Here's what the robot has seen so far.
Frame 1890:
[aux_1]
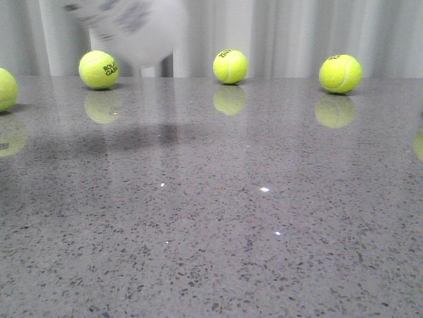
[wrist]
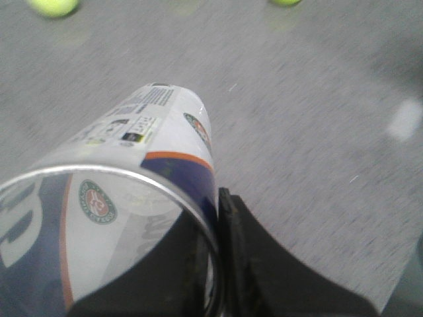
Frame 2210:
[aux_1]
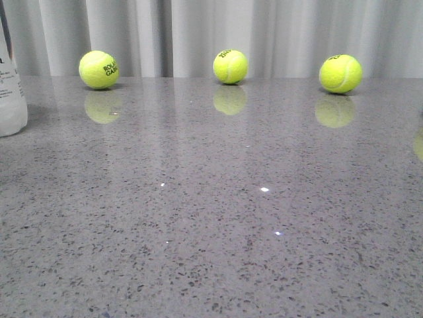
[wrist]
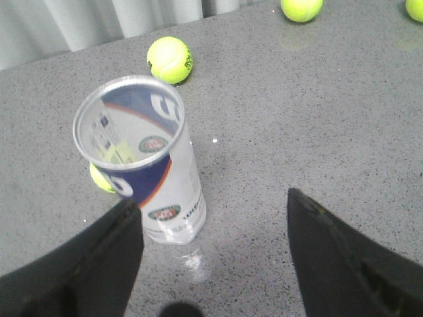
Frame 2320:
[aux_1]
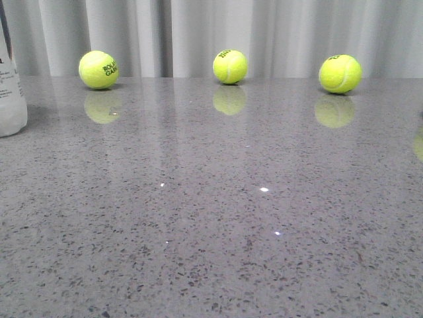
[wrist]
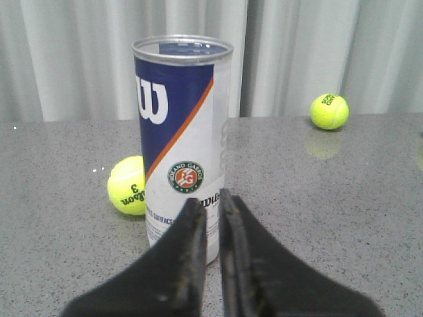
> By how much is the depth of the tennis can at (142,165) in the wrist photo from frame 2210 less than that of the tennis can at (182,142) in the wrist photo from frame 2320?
3.5 cm.
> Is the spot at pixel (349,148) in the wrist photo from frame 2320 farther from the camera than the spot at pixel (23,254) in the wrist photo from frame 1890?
Yep.
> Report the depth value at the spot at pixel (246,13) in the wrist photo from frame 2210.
Roughly 59.5 cm.
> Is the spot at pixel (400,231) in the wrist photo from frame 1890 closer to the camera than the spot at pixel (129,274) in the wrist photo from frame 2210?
Nope.
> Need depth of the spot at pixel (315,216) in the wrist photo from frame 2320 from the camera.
Roughly 39.5 cm.
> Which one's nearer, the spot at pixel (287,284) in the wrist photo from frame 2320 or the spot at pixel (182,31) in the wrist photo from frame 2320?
The spot at pixel (287,284) in the wrist photo from frame 2320.
